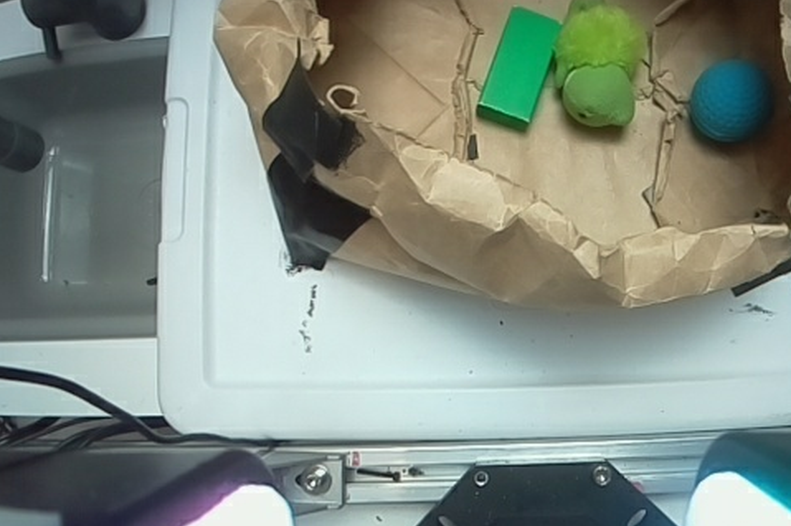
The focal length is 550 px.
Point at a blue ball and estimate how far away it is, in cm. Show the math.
Pixel: (730, 101)
Edge pixels: (729, 60), (729, 144)
Size in the image = 144 − 60 = 84 px
Physical size ≈ 4.2 cm
Depth = focal length × physical size / size in the image = 550 × 4.2 / 84 = 27.5 cm
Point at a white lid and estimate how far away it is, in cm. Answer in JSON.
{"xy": [530, 355], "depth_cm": 29.0}
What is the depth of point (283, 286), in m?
0.294
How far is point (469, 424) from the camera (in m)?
0.286
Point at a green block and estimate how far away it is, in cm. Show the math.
Pixel: (517, 66)
Edge pixels: (500, 122), (539, 14)
Size in the image = √((539 − 500)² + (122 − 14)²) = 115 px
Physical size ≈ 6.5 cm
Depth = focal length × physical size / size in the image = 550 × 6.5 / 115 = 31.1 cm
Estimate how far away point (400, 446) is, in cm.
28.6
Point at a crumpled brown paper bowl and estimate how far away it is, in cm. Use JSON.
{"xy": [514, 226], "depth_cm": 18.9}
